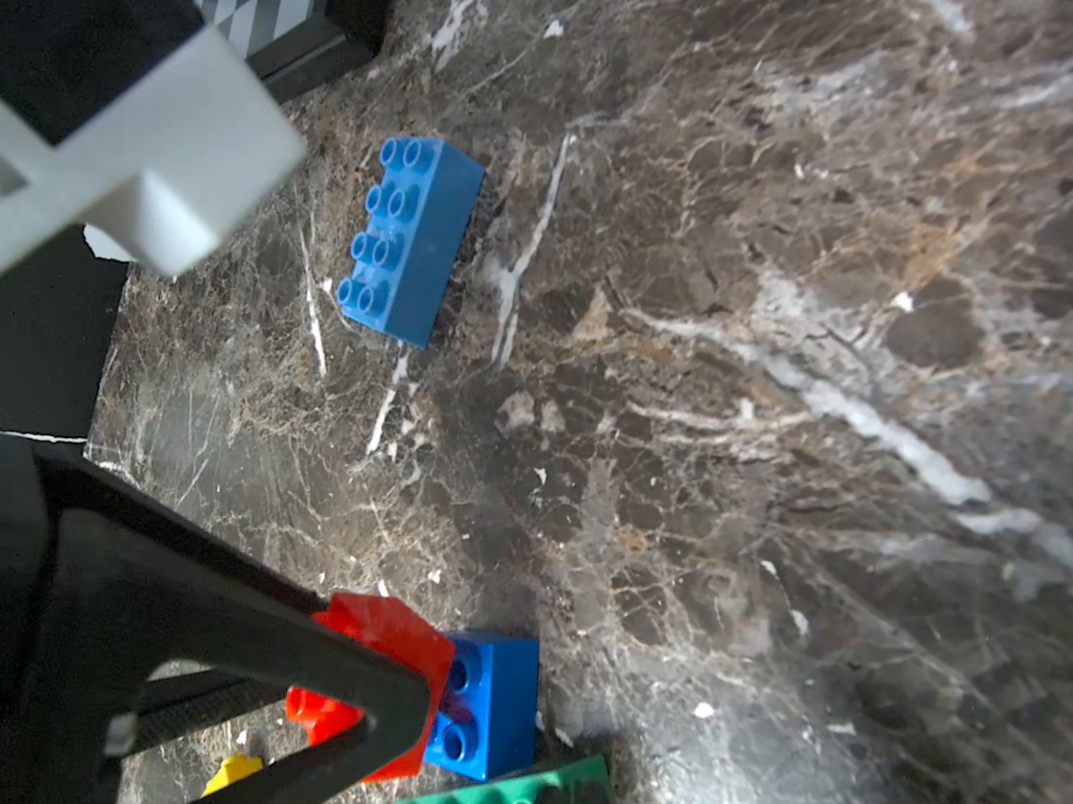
Quick check: width of the blue brick at (x=423, y=201)?
a) 1.8 centimeters b) 0.5 centimeters c) 1.0 centimeters d) 3.5 centimeters
d) 3.5 centimeters
